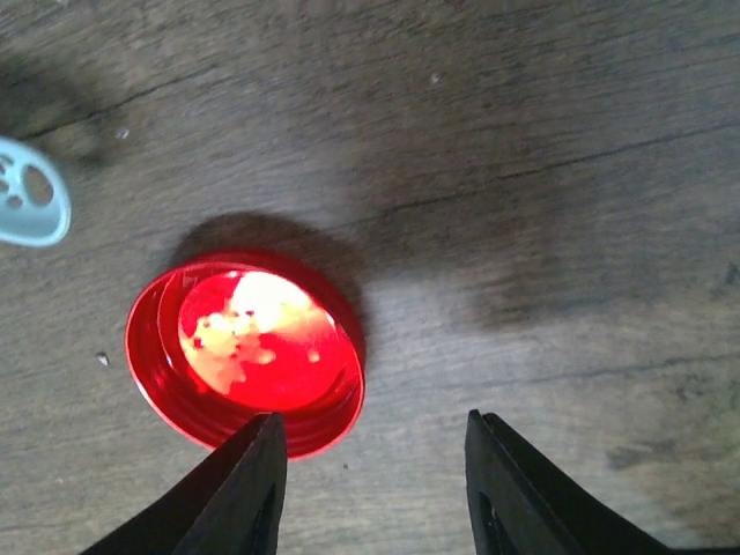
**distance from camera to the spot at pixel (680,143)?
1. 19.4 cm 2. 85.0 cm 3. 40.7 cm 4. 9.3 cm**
4.

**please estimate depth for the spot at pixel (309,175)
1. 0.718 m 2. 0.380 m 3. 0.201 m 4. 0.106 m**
4.

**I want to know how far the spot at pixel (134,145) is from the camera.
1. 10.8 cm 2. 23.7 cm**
1.

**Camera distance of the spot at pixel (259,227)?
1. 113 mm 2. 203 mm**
1.

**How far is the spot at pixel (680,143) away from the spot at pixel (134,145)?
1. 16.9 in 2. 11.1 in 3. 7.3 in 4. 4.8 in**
4.

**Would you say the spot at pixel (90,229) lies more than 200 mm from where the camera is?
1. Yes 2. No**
2.

